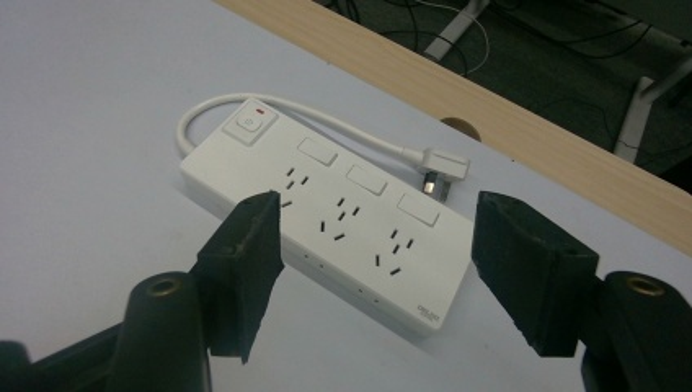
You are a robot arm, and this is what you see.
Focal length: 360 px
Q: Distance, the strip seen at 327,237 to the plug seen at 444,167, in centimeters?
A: 10.5cm
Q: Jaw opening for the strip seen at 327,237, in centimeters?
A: 9.5cm
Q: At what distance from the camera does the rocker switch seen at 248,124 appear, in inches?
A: 10.9in
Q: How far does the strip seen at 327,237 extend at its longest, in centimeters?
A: 21.0cm
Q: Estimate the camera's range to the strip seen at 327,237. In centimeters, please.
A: 24.2cm
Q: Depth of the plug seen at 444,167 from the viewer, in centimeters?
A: 27.0cm
